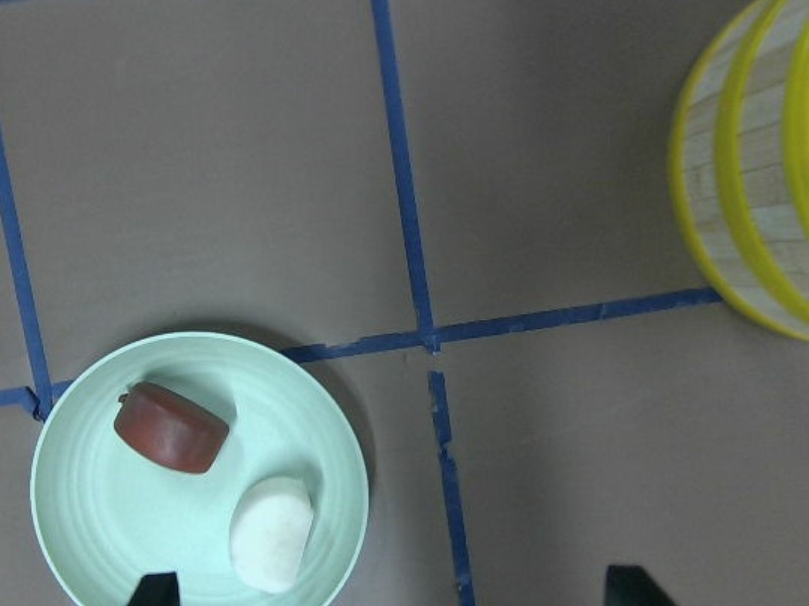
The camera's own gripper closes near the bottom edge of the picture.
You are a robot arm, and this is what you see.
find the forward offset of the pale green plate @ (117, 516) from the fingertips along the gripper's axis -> 10.4 in along the approach axis.
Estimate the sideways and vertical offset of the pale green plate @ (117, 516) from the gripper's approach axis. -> Shift 5.9 in left and 3.3 in down.
